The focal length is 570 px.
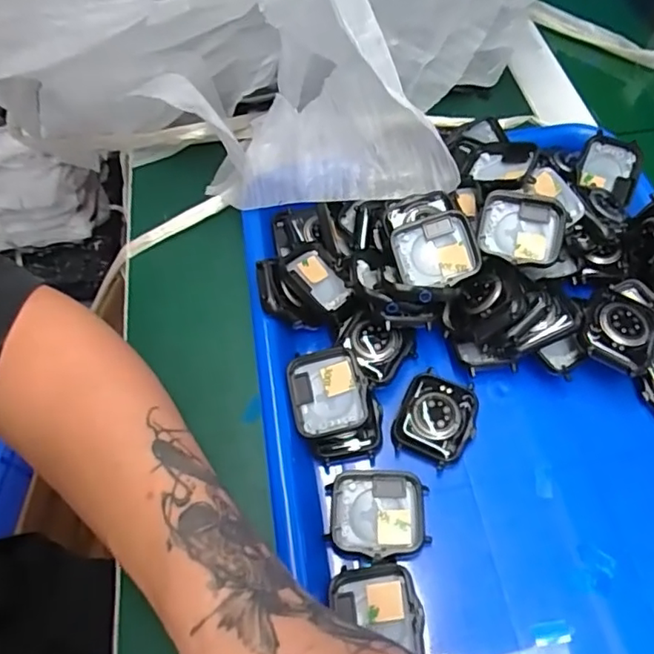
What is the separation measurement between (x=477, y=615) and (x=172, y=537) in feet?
0.478

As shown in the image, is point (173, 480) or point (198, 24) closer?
point (173, 480)

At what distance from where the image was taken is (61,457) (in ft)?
0.834

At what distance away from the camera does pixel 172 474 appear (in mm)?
222

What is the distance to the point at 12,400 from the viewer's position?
272 mm

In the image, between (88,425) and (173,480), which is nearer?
(173,480)

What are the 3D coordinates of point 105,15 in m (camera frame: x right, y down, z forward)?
(-0.115, -0.162, 0.291)

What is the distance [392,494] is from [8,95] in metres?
0.390

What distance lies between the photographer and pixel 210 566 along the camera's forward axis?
0.635 ft

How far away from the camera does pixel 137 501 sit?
0.718 ft

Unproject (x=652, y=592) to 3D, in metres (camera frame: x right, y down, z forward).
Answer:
(0.145, 0.118, 0.257)

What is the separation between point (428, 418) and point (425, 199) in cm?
11.8

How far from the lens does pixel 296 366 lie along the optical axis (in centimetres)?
29.9

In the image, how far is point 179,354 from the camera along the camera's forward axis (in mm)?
383

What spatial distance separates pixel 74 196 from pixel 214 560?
0.906 metres

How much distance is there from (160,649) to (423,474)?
141mm

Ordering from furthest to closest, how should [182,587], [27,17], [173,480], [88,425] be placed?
1. [27,17]
2. [88,425]
3. [173,480]
4. [182,587]

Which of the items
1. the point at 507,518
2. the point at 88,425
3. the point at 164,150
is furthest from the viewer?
the point at 164,150

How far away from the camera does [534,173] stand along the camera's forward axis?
0.313 meters

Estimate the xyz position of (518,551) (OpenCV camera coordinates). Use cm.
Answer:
(9.0, 10.5, 27.0)

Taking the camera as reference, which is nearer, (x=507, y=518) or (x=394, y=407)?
(x=507, y=518)

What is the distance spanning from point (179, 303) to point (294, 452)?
5.76 inches

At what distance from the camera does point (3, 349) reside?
0.897 ft
